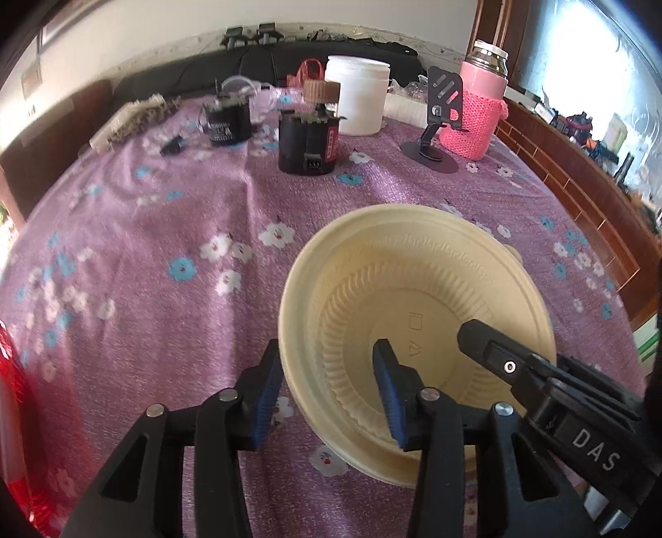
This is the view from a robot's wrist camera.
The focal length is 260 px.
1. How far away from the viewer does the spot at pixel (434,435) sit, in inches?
2.2 inches
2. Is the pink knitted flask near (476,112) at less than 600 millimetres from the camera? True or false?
True
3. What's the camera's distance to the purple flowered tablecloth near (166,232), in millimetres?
177 millimetres
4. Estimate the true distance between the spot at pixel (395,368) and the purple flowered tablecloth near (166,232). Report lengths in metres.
0.195 metres
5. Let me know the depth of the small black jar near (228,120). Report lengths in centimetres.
24.4 centimetres
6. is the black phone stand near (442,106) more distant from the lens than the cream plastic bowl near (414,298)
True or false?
True
